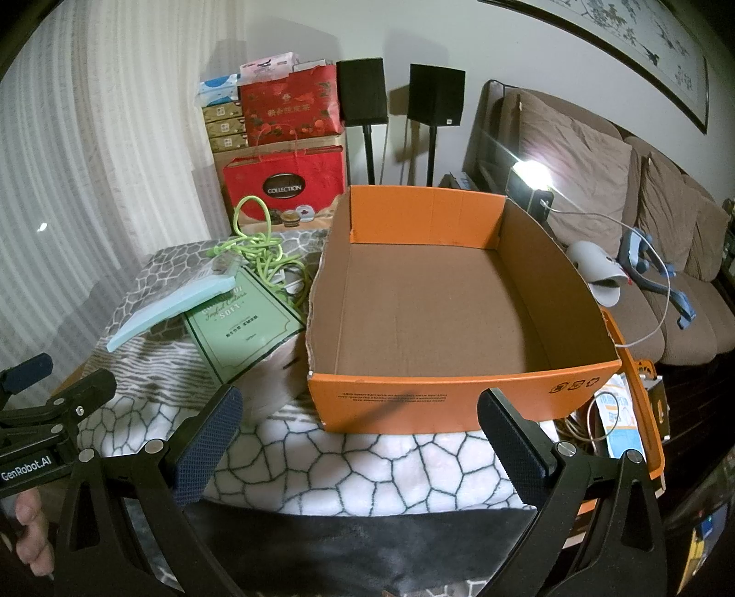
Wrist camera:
Q: Which one's further back, the orange cardboard box near column 459, row 404 or the point at column 398, row 278?
(A) the point at column 398, row 278
(B) the orange cardboard box near column 459, row 404
A: A
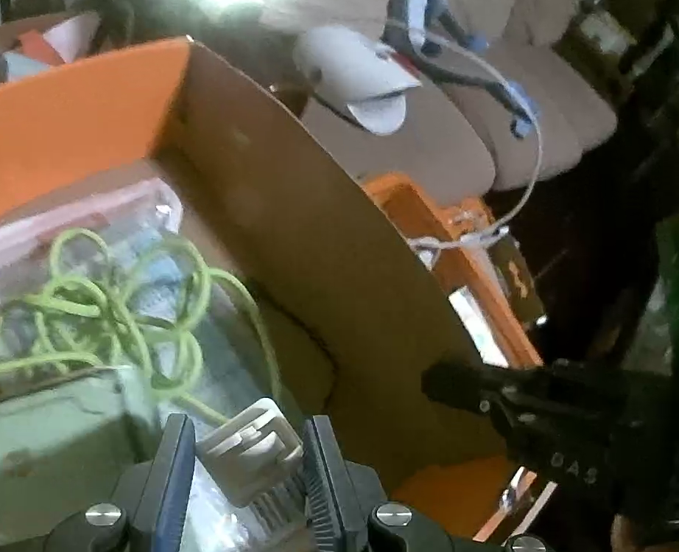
Q: Which one's further back, the point at column 504, row 147 or the cardboard box near column 322, row 253?
(A) the cardboard box near column 322, row 253
(B) the point at column 504, row 147
A: B
